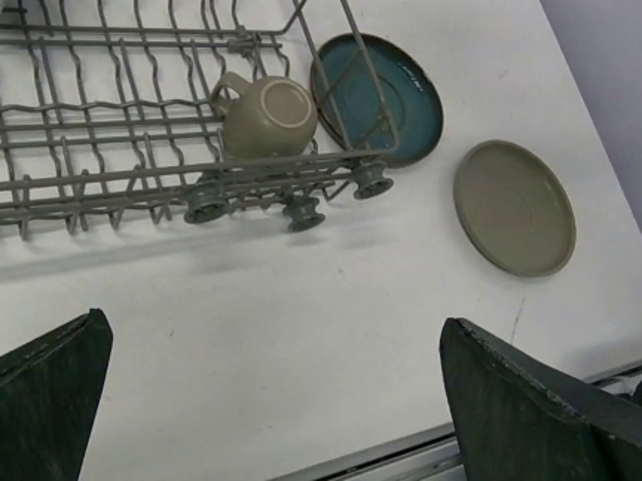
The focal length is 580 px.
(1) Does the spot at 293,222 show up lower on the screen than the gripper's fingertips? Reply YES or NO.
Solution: NO.
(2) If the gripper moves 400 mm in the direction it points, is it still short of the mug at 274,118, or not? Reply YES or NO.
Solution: NO
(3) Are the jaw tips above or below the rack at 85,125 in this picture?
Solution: The jaw tips appear below the rack at 85,125 in the picture.
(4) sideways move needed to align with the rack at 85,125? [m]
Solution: That's 0.149 m to the left.
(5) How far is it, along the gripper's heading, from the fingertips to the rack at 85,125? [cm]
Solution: Close to 25.6 cm.
